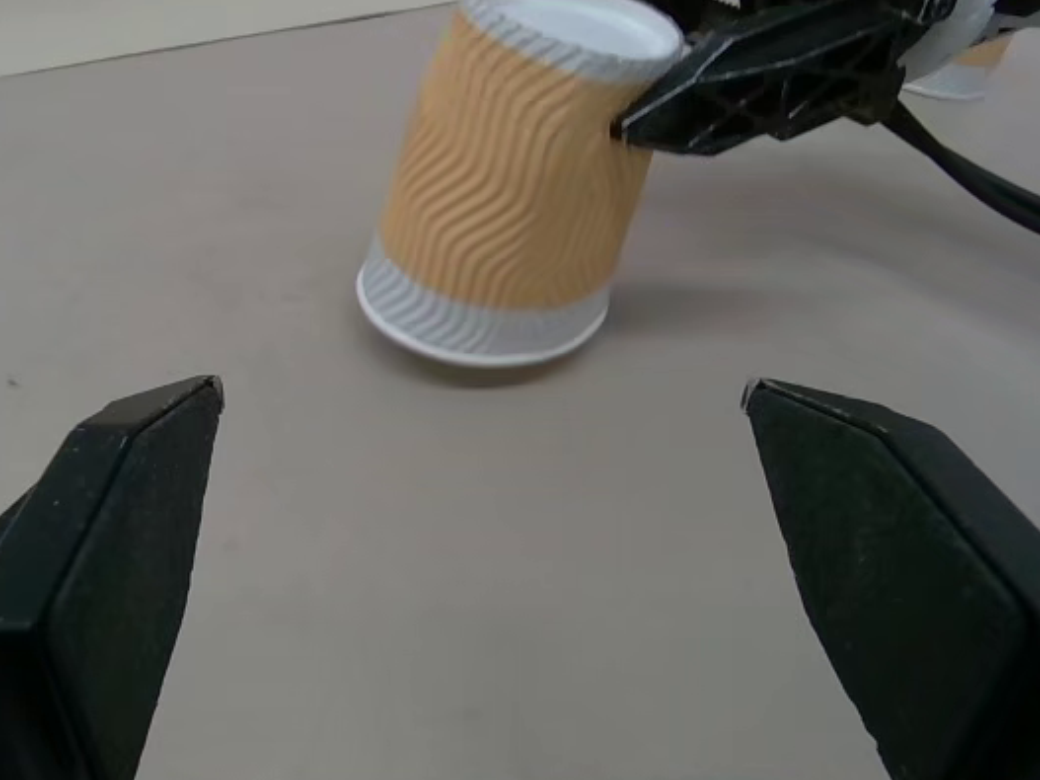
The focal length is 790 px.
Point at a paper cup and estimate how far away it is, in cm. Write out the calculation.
Position in the image: (502, 234)
Edges: (407, 137), (631, 212)
Apparent size = √((631 − 407)² + (212 − 137)²) = 236 px
Actual size ≈ 6.2 cm
Depth = focal length × actual size / apparent size = 790 × 6.2 / 236 = 20.8 cm
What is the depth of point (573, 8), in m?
0.198
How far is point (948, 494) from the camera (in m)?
0.068
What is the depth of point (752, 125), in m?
0.187
